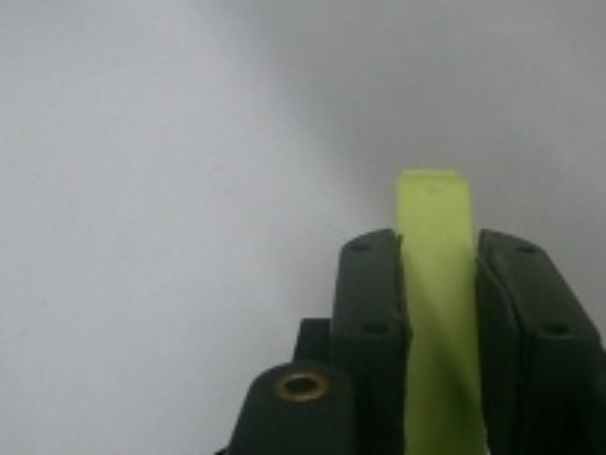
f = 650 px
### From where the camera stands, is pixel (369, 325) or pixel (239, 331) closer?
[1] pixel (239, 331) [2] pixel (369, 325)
2

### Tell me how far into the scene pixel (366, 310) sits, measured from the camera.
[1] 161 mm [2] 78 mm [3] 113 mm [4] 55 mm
2

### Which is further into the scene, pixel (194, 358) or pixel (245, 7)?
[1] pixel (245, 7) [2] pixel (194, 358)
1

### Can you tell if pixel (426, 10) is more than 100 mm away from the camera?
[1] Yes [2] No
1

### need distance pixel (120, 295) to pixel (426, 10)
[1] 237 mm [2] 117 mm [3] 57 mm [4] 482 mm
2

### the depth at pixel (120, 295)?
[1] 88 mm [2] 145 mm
2

